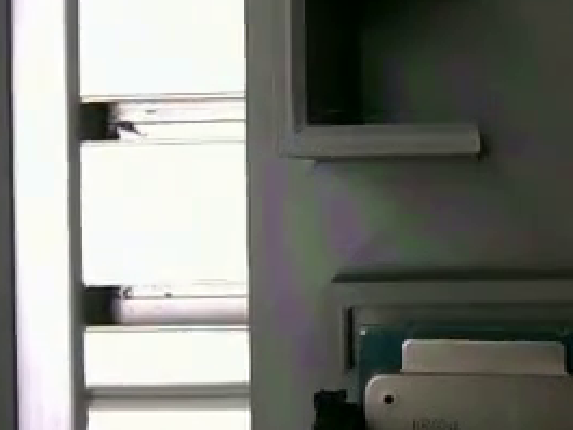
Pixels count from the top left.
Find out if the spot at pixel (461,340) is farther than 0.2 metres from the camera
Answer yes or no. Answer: no
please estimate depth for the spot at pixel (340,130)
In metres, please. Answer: I'd estimate 0.138 metres.
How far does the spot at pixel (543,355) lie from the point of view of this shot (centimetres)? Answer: Roughly 15.2 centimetres from the viewpoint.
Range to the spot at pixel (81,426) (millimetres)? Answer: 198 millimetres or so.
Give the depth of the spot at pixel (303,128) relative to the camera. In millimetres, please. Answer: Depth: 138 millimetres.
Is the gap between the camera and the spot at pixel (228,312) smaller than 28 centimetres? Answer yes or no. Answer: yes
